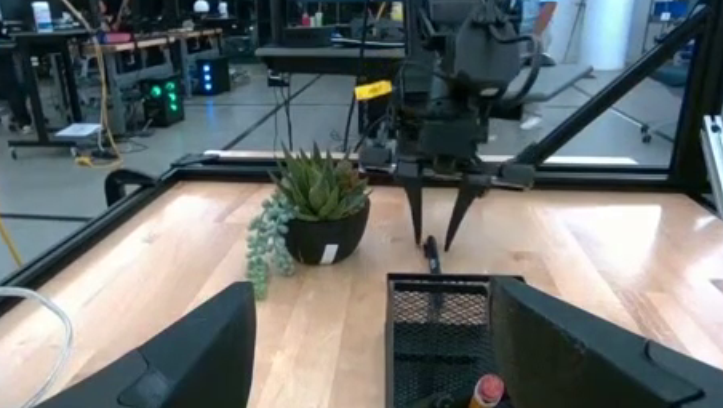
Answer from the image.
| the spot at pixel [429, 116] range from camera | 512 mm |
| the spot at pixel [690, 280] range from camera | 503 mm |
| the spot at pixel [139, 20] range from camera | 4656 mm |
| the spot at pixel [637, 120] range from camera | 3924 mm |
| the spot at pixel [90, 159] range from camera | 3906 mm |
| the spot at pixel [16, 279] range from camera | 459 mm |
